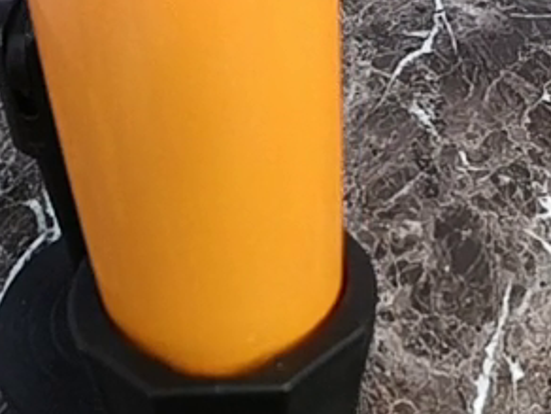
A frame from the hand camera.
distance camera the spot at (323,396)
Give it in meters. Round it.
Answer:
0.07 meters
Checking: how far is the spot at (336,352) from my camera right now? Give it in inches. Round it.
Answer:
3 inches
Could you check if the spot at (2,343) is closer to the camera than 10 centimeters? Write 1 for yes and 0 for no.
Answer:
0
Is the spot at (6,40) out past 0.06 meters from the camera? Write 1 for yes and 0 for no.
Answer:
1
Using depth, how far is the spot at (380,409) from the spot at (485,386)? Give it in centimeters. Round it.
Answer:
5 centimeters
